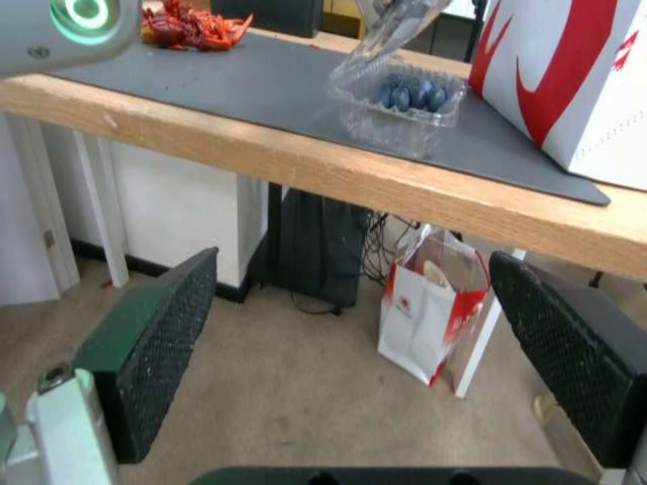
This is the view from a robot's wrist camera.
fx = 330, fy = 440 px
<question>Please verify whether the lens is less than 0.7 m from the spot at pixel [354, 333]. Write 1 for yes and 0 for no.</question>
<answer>0</answer>
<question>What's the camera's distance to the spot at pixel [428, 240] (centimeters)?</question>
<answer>The depth is 125.0 cm.</answer>
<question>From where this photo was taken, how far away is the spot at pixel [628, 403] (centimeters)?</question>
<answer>Estimated at 6.9 cm.</answer>
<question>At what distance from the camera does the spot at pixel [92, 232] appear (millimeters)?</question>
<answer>1314 mm.</answer>
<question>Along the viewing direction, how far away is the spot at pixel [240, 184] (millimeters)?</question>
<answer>Somewhere near 1138 mm.</answer>
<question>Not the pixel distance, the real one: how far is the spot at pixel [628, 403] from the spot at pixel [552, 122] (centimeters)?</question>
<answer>Approximately 31.6 cm.</answer>
